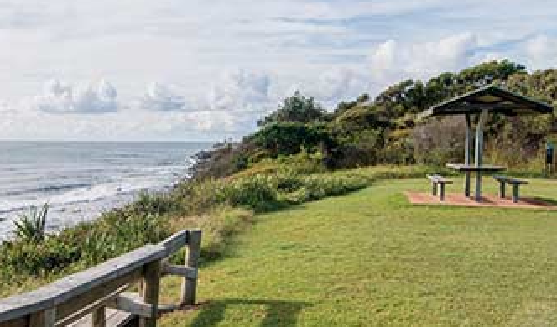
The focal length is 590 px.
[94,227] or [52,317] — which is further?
[94,227]

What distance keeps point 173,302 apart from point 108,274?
7.73 feet

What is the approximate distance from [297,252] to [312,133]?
20.4 m

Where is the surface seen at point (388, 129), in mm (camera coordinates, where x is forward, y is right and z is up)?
(33145, 5365, 1633)

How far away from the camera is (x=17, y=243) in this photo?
1045cm

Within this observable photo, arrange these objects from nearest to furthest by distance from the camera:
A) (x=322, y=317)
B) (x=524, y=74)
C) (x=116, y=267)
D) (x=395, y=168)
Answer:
(x=116, y=267), (x=322, y=317), (x=395, y=168), (x=524, y=74)

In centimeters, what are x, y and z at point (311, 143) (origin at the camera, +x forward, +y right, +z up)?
(2870, 131, 86)

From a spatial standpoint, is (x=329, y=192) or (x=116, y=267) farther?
(x=329, y=192)

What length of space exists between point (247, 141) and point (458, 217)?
2620 centimetres

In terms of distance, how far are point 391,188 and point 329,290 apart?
1169 cm

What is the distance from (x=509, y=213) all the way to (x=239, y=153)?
23483 mm

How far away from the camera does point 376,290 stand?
21.1 ft

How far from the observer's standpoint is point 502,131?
27.0 meters

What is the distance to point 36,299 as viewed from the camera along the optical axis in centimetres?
305

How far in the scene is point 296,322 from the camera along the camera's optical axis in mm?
5298

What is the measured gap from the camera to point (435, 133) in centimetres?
2693

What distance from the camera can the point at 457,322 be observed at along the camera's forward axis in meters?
5.44

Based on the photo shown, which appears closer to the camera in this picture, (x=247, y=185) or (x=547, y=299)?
(x=547, y=299)

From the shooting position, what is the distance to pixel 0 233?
52.5 feet

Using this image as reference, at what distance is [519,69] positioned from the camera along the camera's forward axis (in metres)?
40.6

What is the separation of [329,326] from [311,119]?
3418 cm

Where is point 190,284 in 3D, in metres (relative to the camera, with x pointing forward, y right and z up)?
(6.03, -0.91, -1.25)

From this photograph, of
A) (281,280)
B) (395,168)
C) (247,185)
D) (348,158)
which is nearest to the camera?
(281,280)
